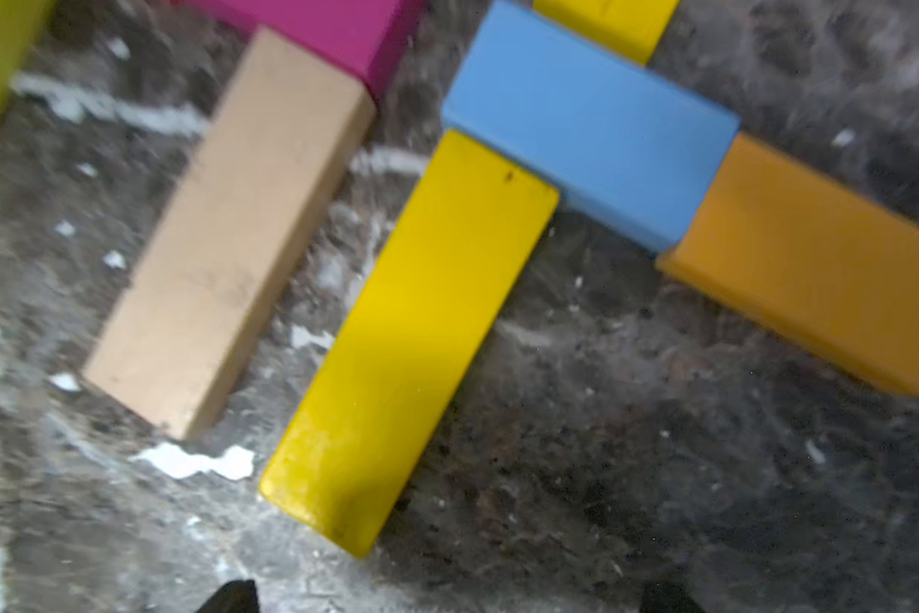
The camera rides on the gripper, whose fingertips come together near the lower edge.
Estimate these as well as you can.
**Alignment to the orange block, two components please: lateral and vertical.**
right 3.0 in and up 2.0 in

**Estimate how far the yellow bar at pixel (479,210) sits to the left or right of the gripper tips.**
right 0.3 in

**How far must the end effector move forward until its tips are level with the yellow bar at pixel (479,210)?**
1.9 in

